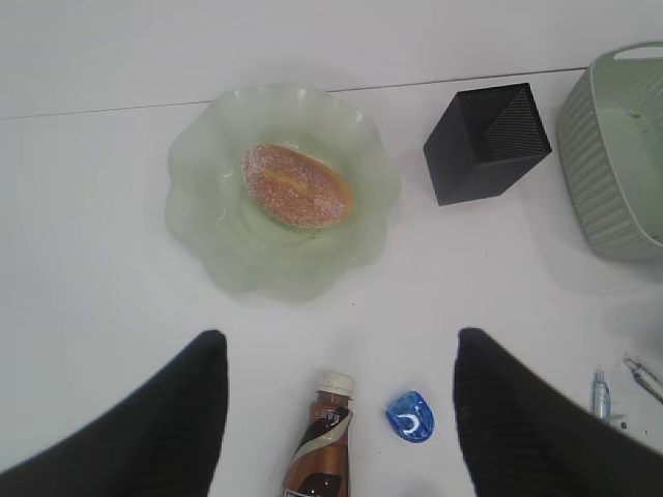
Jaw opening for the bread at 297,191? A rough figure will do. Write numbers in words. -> six centimetres
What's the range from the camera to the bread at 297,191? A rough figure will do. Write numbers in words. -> forty-seven centimetres
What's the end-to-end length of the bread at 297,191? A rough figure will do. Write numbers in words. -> eleven centimetres
